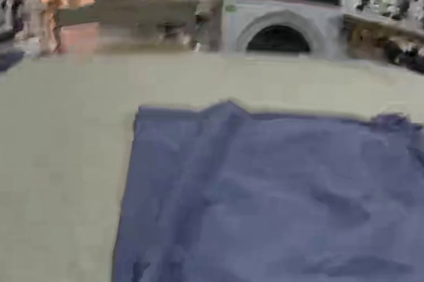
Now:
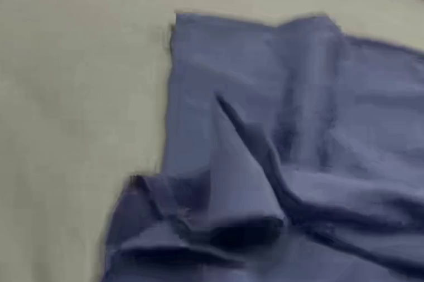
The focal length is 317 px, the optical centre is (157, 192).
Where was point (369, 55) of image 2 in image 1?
[261, 123]
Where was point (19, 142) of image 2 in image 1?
[53, 179]
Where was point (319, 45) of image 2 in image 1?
[217, 127]
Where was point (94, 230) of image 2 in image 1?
[94, 211]
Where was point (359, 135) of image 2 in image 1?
[233, 169]
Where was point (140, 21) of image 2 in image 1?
[117, 112]
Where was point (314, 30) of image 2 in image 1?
[217, 115]
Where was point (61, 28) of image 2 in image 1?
[67, 116]
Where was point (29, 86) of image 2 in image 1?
[53, 151]
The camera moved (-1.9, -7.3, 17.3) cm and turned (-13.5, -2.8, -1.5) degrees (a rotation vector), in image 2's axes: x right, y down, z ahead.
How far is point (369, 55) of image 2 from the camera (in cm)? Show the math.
In image 1: (261, 123)
Lens distortion: too large to triangulate
Depth ≈ 24.4 cm
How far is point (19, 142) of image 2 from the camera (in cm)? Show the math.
In image 1: (53, 179)
Lens distortion: too large to triangulate
Depth ≈ 18.2 cm
